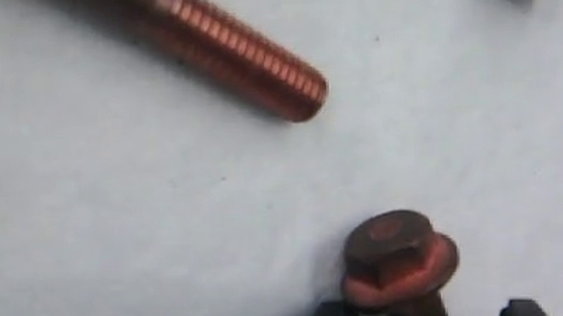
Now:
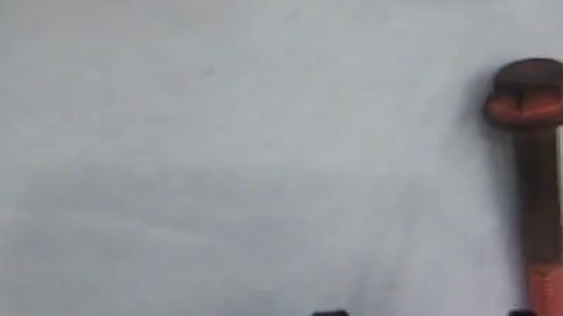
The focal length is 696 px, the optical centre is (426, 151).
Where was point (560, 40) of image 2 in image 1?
[436, 179]
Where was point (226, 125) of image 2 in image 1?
out of view
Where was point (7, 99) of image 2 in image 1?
out of view
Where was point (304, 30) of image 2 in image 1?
[107, 204]
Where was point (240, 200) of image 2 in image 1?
out of view
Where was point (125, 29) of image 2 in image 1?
out of view
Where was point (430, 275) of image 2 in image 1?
out of view
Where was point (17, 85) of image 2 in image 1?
out of view
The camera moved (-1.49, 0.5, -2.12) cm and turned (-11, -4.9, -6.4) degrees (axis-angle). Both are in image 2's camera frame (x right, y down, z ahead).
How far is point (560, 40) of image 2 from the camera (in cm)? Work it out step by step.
In image 1: (436, 179)
Lens distortion: small
Without the rotation = (436, 179) rotated by (11, 4.9, 6.4) degrees = (501, 49)
Disparity in x = 501 - 560 = -59 px
Pixels from centre = 501 - 426 = 75 px
Depth = (focal length · move right - pixels from centre · move ahead) / disparity = (696 · (-1.49) - 75 · (-2.12)) / (-59) = (-1037.04 - (-159)) / (-59) = -878.04 / (-59) = 14.9 cm
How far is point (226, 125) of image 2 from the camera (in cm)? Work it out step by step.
In image 1: out of view, so can't triangulate
Estimated depth ≈ 12.5 cm
